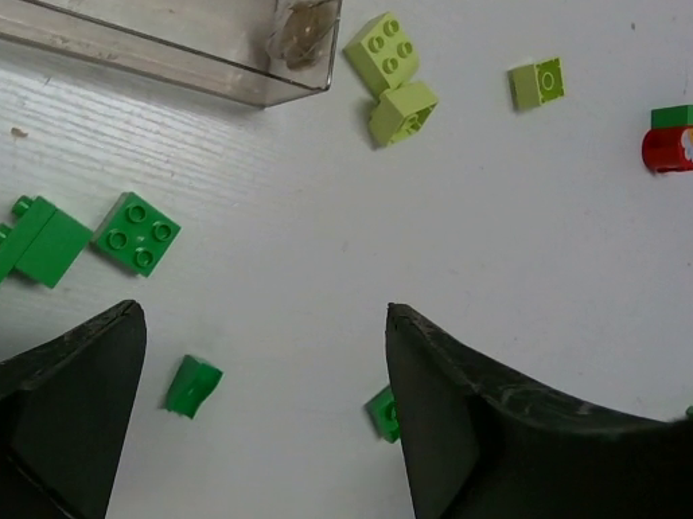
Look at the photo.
Let's figure out how wide the single lime brick at [537, 81] is. Answer in m. Number only.
Answer:
0.040
Let's figure out how wide the square four-stud green brick at [137, 231] is. Answer in m. Number only.
Answer:
0.034
Tell me how far into the scene the long stepped dark green brick at [3, 257] sits, measured from the camera. Answer in m. Number only.
Answer:
0.224
What's the camera's distance to the single lime brick at [537, 81]? Answer in m. Number only.
Answer:
0.397
